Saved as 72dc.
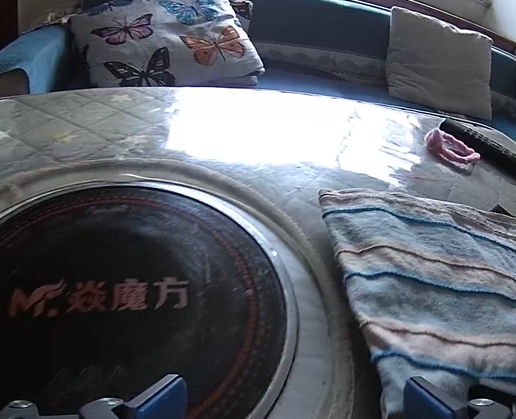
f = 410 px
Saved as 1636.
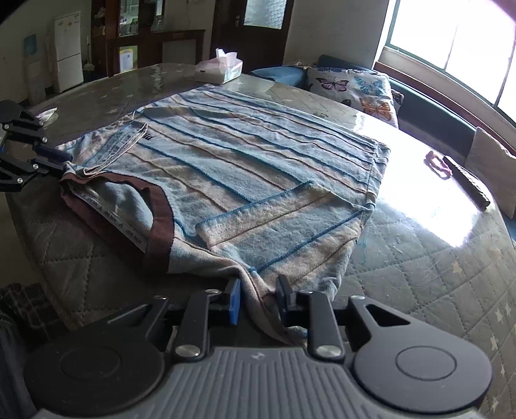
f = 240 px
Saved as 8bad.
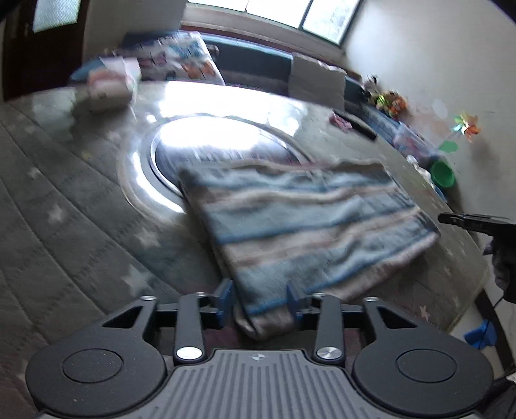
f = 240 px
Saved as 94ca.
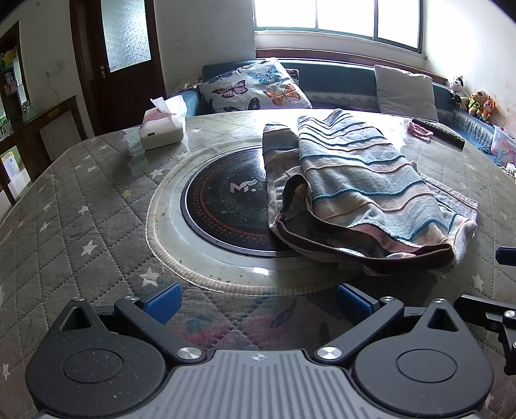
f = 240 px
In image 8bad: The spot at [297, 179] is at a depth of 0.312 metres.
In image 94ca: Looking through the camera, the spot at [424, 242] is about 0.169 metres away.
